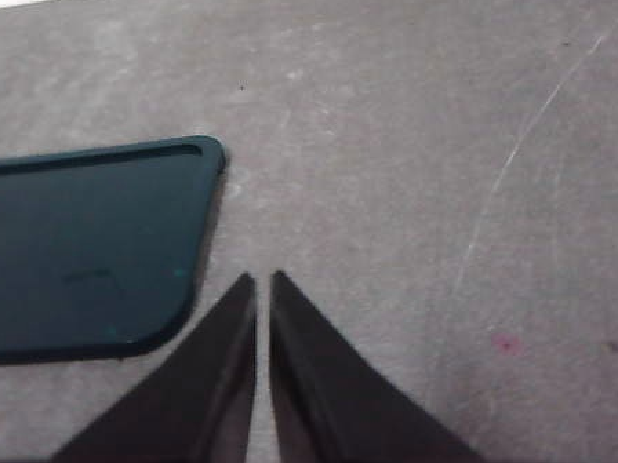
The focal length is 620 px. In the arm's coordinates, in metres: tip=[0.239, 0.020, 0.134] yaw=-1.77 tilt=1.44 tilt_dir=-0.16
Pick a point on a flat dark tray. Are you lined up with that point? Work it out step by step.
Flat dark tray: at (15, 250)
Spot straight below the gripper: below the picture
Offset right in the picture ≈ -0.165 m
Offset up in the picture ≈ 0.180 m
Picture right, in the arm's axes = (cos(yaw), sin(yaw)) = (cos(-1.77), sin(-1.77)) = (-0.198, -0.980)
Picture up, in the arm's axes = (-sin(yaw), cos(yaw)) = (0.980, -0.198)
Move = offset right * picture right + offset up * picture up = -0.165 * (-0.198, -0.980) + 0.180 * (0.980, -0.198) = (0.209, 0.126) m
Target = tip + move = (0.239, 0.020) + (0.209, 0.126) = (0.448, 0.146) m
Length of the move = sqrt(0.209^2 + 0.126^2) = 0.244 m
Lined up (within 0.02 m)? 0.244 >= 0.02, so no
